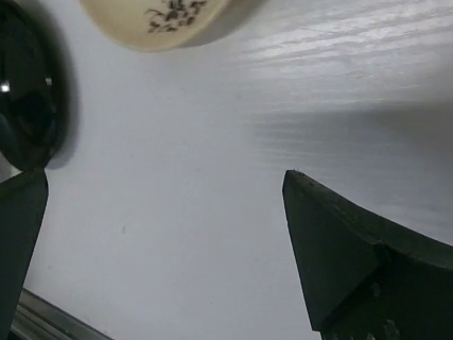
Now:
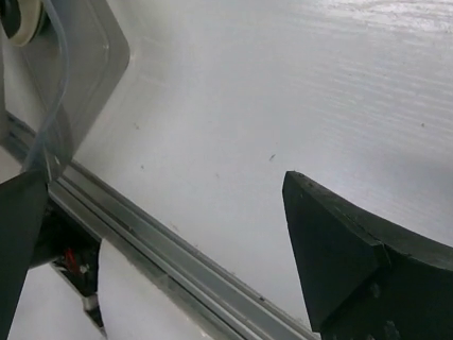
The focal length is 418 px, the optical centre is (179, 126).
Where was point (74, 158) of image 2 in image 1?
hidden
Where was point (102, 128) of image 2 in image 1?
hidden
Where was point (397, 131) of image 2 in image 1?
[183, 178]
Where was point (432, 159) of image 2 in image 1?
[211, 196]
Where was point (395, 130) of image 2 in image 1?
[182, 178]
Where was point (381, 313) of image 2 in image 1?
on the gripper
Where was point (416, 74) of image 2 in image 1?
[177, 127]
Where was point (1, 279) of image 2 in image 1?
on the gripper
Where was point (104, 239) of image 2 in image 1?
out of view
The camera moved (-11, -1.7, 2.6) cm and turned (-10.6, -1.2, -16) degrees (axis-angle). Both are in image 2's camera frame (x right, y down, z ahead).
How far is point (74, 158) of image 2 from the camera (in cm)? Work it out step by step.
In image 1: hidden, so can't triangulate
Depth ≈ 52.8 cm
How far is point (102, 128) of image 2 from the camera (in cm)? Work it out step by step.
In image 1: hidden, so can't triangulate
Depth ≈ 46.3 cm
